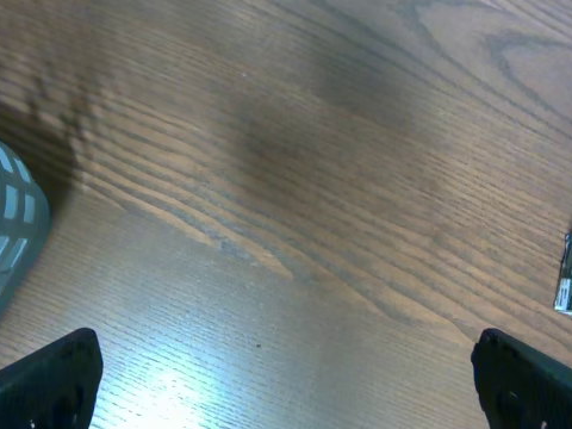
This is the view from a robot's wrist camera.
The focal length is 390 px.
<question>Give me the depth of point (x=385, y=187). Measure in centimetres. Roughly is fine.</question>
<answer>31 cm</answer>
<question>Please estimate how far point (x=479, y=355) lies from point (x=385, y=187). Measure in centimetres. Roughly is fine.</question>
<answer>23 cm</answer>
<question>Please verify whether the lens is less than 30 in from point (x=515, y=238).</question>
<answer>Yes</answer>
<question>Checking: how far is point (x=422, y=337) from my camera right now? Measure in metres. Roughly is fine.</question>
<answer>0.30 m</answer>
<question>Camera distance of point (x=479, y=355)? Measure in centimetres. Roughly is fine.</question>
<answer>9 cm</answer>
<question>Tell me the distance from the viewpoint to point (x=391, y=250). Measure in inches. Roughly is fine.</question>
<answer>12 in</answer>
